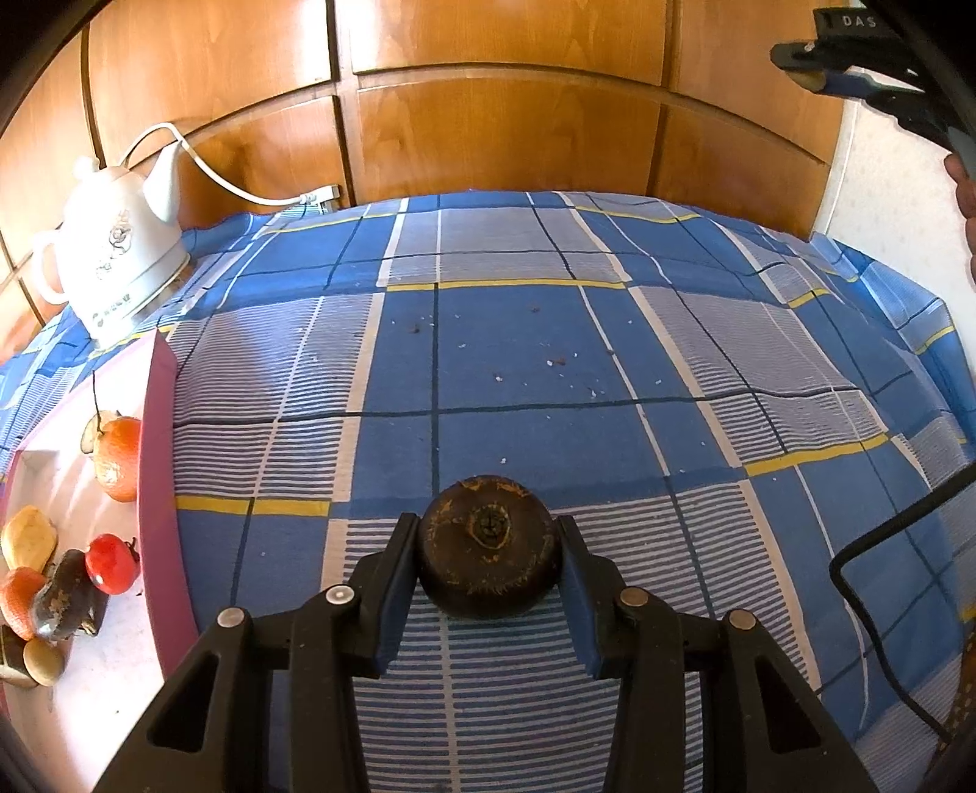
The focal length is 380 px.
**Question:** For the blue checked cloth located at (x=730, y=398) to reach the dark round fruit located at (x=489, y=554), which vertical direction in the image does it need to move?
**Answer:** Down

**Question:** If the robot picked up the dark round fruit located at (x=489, y=554), which horizontal direction would it need to carry it to reach the blue checked cloth located at (x=730, y=398)?
**Answer:** Right

**Question:** Relative to the camera, is the dark round fruit located at (x=489, y=554) closer or farther than the blue checked cloth located at (x=730, y=398)?
**Answer:** Closer

**Question:** Is the dark round fruit located at (x=489, y=554) too wide for gripper fingers that max out at 2 centimetres?
**Answer:** Yes

